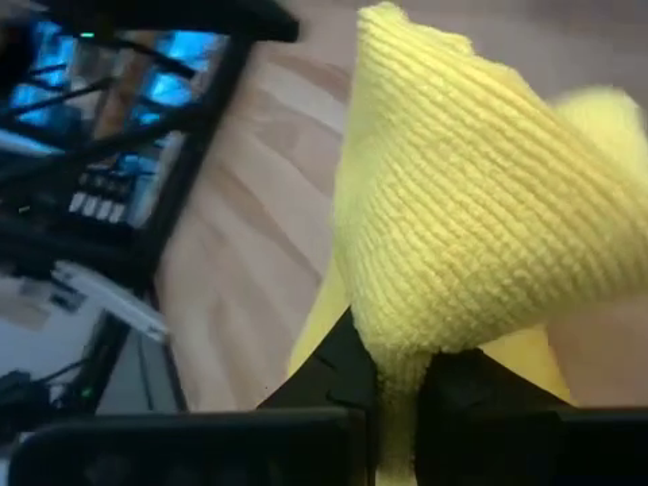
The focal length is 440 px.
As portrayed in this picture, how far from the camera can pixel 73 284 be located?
0.530 meters

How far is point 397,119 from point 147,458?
69 millimetres

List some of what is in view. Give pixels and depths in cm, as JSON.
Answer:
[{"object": "yellow towel", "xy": [393, 354], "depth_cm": 7.6}]

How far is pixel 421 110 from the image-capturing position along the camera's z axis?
0.264ft

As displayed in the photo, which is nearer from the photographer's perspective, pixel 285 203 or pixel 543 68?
pixel 543 68

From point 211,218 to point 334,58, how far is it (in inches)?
8.88

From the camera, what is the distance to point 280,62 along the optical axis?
1.488 ft

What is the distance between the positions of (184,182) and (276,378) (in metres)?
0.338

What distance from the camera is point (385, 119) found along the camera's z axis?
0.285ft

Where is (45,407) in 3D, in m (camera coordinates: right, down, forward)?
(-0.391, 0.231, 0.638)

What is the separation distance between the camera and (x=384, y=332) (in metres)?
0.076

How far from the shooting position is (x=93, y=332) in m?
0.636

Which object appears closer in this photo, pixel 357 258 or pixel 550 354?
pixel 357 258

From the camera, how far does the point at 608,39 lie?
176mm

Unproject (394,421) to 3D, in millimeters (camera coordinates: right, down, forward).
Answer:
(13, 32, 79)

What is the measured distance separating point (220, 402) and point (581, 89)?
33.2cm

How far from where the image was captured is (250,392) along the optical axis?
0.331 metres

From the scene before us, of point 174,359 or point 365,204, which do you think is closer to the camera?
point 365,204
